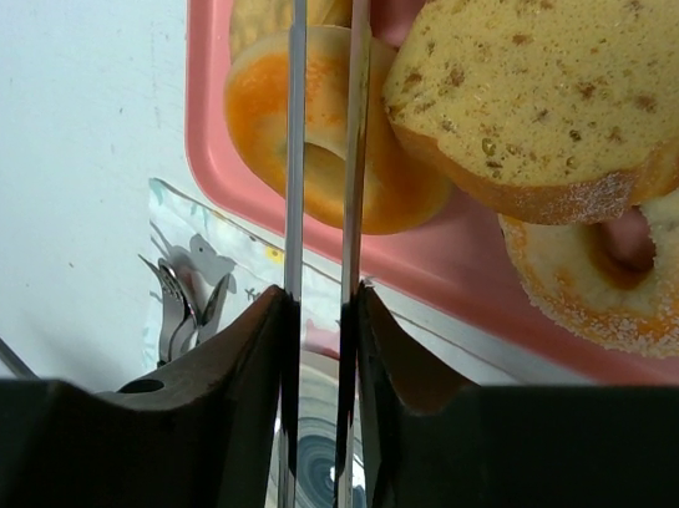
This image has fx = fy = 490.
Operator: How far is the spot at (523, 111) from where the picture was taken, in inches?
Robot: Around 4.9 inches.
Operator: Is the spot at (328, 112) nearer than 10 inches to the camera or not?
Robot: yes
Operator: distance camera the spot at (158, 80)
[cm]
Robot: About 30.4 centimetres.
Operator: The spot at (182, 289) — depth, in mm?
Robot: About 341 millimetres from the camera.
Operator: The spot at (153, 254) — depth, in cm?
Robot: About 36.1 centimetres from the camera.
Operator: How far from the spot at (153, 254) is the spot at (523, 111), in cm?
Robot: Best guess: 30.3 centimetres.
